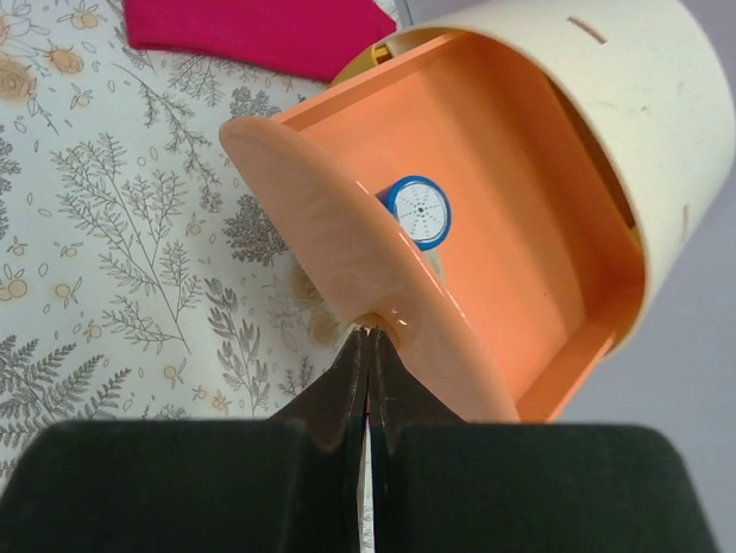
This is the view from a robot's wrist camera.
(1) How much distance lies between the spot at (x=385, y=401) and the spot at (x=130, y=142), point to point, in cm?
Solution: Best guess: 33.6 cm.
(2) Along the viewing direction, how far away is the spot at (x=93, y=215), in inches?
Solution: Somewhere near 12.8 in.
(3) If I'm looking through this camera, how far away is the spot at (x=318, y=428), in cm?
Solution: 7.4 cm.
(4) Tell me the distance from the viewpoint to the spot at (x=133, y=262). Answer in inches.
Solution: About 13.1 in from the camera.
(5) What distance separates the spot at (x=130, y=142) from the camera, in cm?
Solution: Looks like 34.5 cm.
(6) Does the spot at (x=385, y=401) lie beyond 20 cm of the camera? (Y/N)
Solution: N
